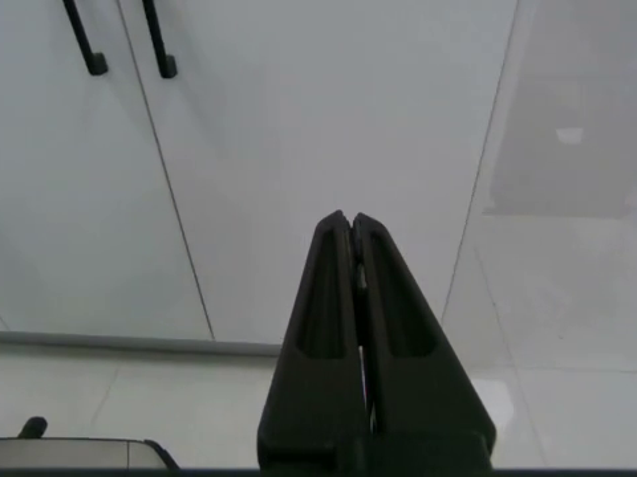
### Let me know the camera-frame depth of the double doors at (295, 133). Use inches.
Estimated at 19.8 inches.

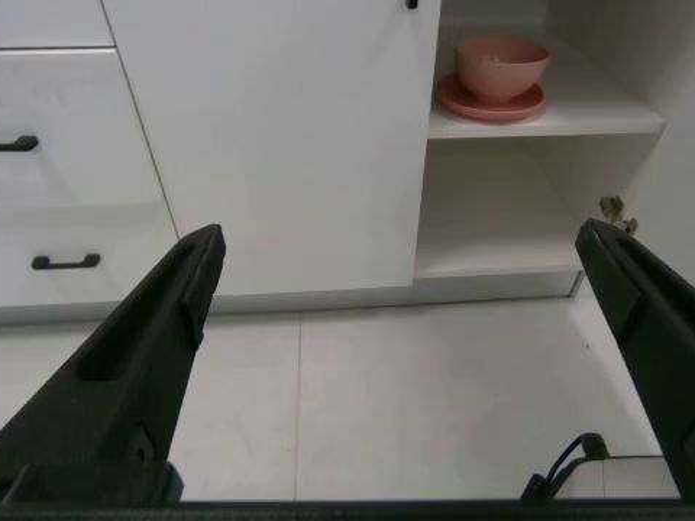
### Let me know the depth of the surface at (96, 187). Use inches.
Estimated at 27.7 inches.

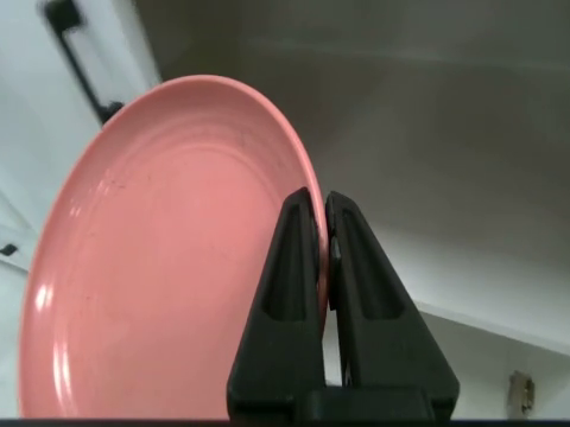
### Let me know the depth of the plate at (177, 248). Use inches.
Estimated at 6.5 inches.

